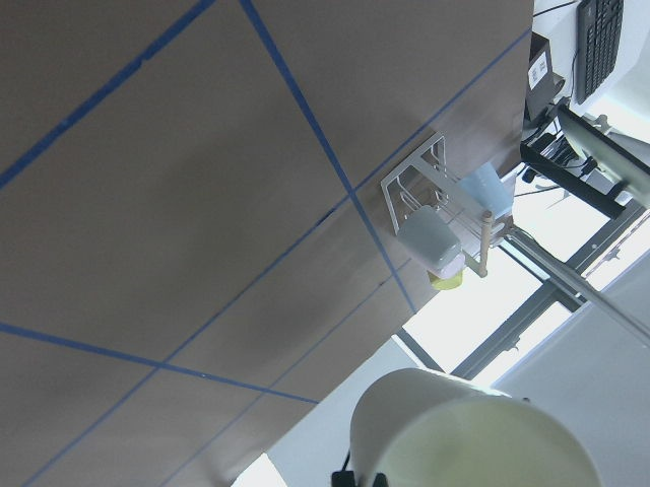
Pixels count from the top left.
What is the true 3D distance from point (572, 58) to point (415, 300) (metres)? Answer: Roughly 0.741 m.
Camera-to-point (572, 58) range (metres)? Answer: Roughly 1.180 m.
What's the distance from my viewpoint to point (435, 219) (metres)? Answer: Roughly 0.737 m.
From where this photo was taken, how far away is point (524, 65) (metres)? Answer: Roughly 0.828 m.
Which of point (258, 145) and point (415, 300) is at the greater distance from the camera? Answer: Point (415, 300).
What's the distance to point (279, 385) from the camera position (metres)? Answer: Roughly 1.092 m.
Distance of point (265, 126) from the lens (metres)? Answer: Roughly 0.529 m.
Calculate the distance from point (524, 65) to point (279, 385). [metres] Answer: Roughly 0.827 m.
